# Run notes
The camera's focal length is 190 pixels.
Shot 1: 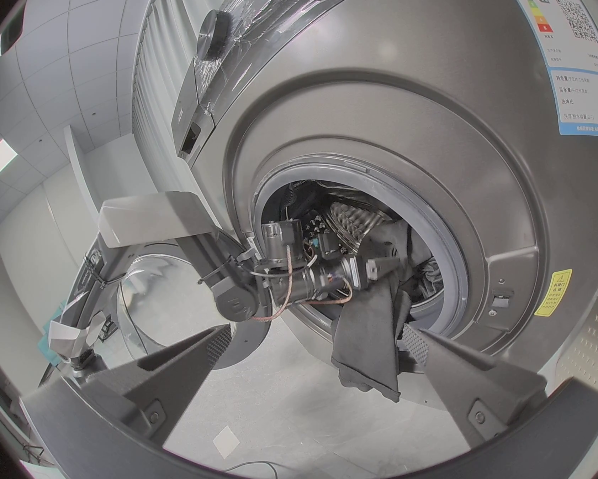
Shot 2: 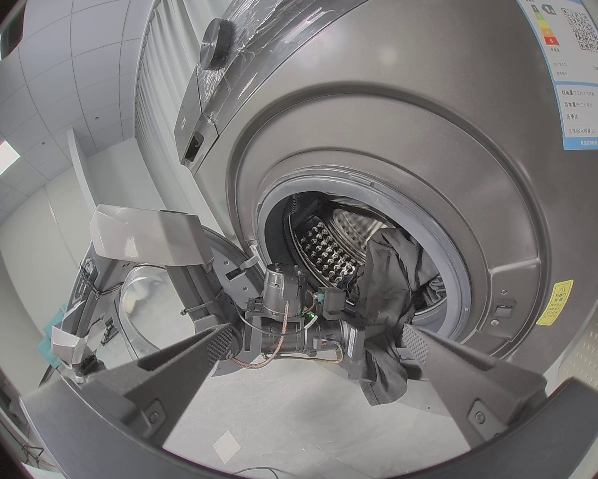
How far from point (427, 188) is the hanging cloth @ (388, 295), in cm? 26.1cm
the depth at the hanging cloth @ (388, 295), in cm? 31.6cm
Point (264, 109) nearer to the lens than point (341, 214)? yes
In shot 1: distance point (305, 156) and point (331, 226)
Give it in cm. 44.6cm
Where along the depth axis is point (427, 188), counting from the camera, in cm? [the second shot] 11.1cm
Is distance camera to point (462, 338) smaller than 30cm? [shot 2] yes
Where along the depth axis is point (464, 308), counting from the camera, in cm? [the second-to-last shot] 13.5cm
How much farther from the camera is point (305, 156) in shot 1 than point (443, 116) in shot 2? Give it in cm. 9.2cm
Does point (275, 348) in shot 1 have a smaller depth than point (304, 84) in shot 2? no
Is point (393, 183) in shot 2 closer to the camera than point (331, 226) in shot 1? yes
